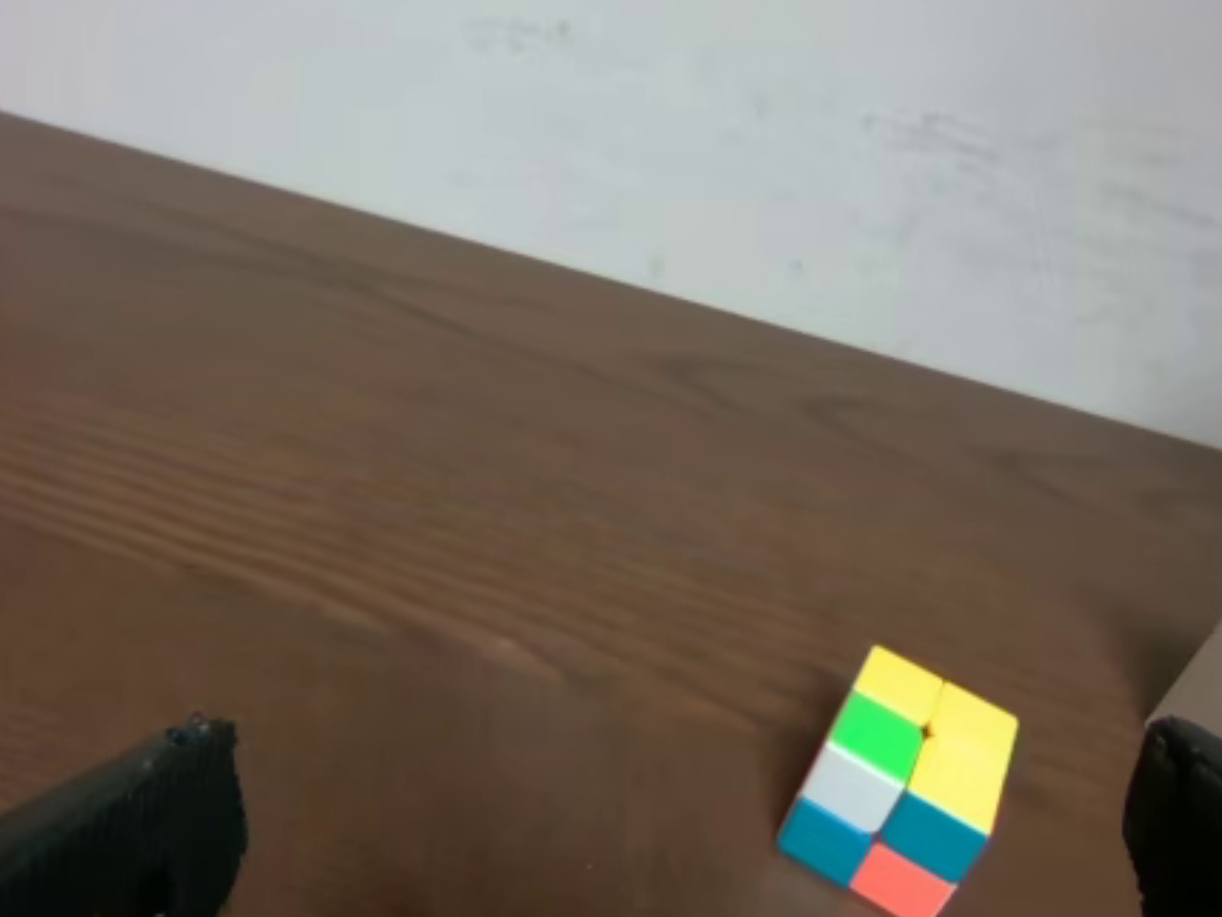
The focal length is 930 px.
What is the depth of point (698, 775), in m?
0.302
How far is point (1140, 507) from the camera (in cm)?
53.5
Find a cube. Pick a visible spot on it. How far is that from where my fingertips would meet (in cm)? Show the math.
Where the fingertips would meet: pixel (662, 770), depth: about 9.5 cm
Cube: pixel (889, 821), depth: about 26.0 cm
Forward = object depth - fingertip depth = 26.0 - 9.5 = 16.5 cm
Right of the fingertips: about 6.2 cm
Down from the fingertips: about 7.3 cm
Total distance = sqrt(forward^2 + right^2 + down^2) = sqrt(16.5^2 + 6.2^2 + 7.3^2) = 19.1 cm
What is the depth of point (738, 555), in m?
0.405
